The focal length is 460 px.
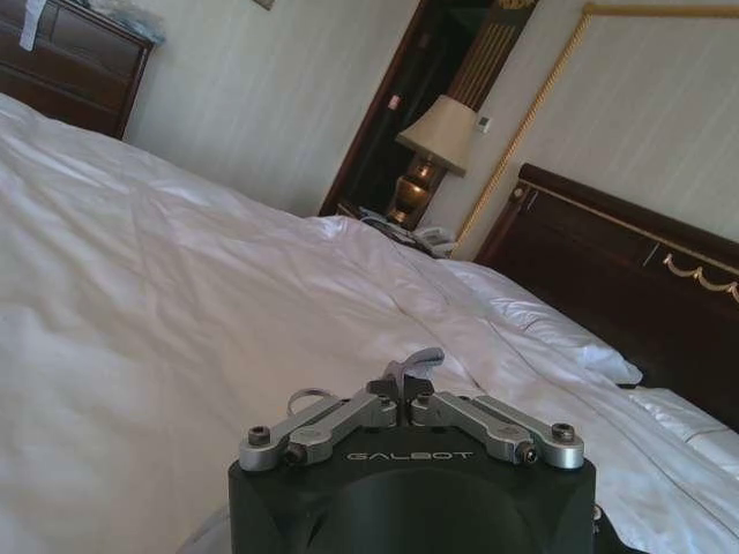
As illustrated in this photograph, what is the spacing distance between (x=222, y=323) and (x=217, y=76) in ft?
9.514

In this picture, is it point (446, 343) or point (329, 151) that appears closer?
point (446, 343)

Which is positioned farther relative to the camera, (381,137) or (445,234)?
(381,137)

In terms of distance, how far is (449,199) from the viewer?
2679 millimetres

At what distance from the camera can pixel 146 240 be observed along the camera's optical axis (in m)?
0.769

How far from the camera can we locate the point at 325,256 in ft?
4.119

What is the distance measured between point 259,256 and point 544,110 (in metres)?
1.905

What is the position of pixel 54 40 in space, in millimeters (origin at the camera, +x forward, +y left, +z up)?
(2179, 1526, 1167)

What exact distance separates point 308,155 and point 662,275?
8.747 ft

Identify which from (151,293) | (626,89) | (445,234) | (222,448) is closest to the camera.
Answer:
(222,448)

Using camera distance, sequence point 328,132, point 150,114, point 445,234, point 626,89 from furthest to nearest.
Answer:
point 328,132 → point 150,114 → point 445,234 → point 626,89

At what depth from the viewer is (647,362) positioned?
1643mm

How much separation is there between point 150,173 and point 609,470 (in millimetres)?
1184

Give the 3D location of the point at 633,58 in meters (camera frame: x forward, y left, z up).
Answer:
(1.986, -1.154, 0.989)

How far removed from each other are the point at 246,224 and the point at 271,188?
2527mm

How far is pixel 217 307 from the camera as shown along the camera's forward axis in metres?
0.678

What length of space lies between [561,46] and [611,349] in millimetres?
1588

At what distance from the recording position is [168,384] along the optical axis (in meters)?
0.463

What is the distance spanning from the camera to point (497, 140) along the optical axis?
98.03 inches

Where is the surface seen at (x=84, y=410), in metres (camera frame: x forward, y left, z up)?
(0.391, 0.248, -0.111)

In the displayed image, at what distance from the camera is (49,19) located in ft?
6.999

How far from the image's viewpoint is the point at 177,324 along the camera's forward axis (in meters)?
0.575

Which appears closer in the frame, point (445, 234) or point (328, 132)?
point (445, 234)
